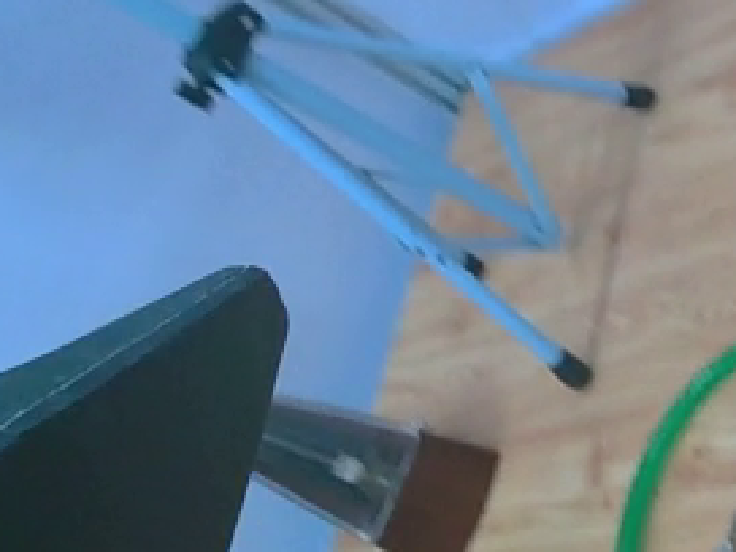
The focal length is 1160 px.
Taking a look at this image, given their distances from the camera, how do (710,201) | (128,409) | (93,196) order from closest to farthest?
(128,409) < (710,201) < (93,196)

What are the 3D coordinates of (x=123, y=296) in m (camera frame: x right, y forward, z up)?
(-0.189, 1.020, -0.014)

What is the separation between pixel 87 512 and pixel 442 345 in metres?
0.887

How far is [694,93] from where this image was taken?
0.831 m

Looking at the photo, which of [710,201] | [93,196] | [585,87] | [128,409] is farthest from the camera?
[93,196]

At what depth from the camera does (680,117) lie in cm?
83.2

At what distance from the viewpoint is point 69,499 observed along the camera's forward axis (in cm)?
11.1

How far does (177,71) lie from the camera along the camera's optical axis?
1083 mm

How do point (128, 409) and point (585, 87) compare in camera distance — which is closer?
point (128, 409)

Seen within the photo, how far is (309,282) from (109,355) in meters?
0.978

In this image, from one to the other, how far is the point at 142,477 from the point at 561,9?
0.991 m

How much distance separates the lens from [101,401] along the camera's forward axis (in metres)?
0.115

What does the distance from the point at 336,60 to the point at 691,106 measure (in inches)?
17.52

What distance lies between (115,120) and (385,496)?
423 mm

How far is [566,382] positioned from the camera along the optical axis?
31.19 inches

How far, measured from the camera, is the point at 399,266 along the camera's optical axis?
1.147 m

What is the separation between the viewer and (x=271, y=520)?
1031mm

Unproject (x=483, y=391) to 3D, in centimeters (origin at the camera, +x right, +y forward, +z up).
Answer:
(9.0, 90.7, -8.8)

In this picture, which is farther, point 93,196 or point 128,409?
point 93,196

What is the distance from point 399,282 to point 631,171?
13.43 inches

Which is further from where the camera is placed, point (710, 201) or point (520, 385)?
point (520, 385)

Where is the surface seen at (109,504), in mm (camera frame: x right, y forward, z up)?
(-23, 118, -21)

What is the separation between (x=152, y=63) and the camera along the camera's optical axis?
1073mm
